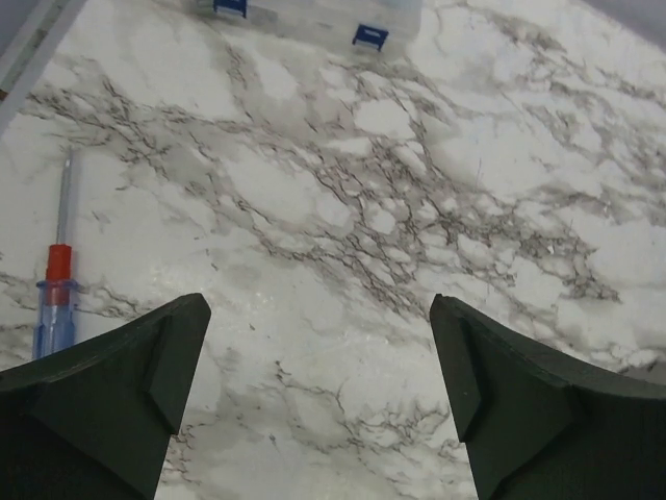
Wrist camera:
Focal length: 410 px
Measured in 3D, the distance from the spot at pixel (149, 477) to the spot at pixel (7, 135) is 11.9 inches.
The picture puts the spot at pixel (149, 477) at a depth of 4.4 inches.
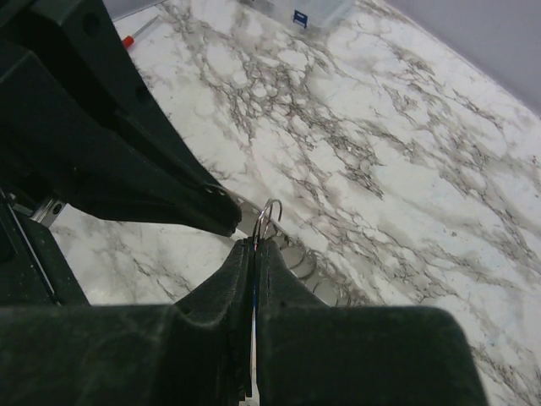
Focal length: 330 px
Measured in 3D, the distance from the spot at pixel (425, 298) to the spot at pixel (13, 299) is 19.2 inches.
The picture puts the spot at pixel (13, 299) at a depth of 14.9 inches.
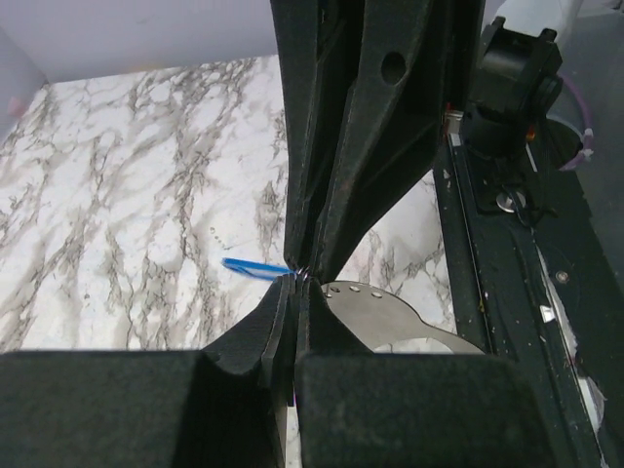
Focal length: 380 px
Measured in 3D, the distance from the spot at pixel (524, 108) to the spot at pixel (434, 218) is 5.5 inches.
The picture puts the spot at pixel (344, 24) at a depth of 5.2 inches.
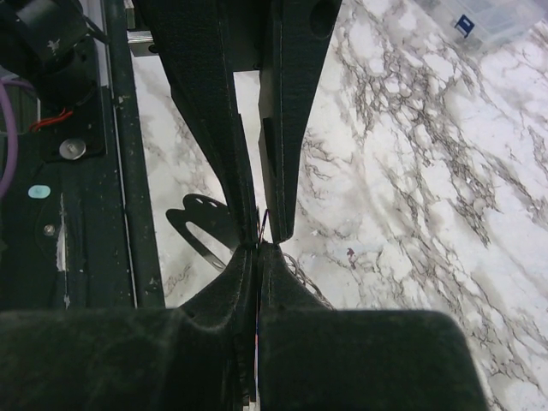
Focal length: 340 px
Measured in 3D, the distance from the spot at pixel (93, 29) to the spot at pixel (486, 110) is 22.2 inches.
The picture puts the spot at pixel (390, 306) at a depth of 14.3 inches.
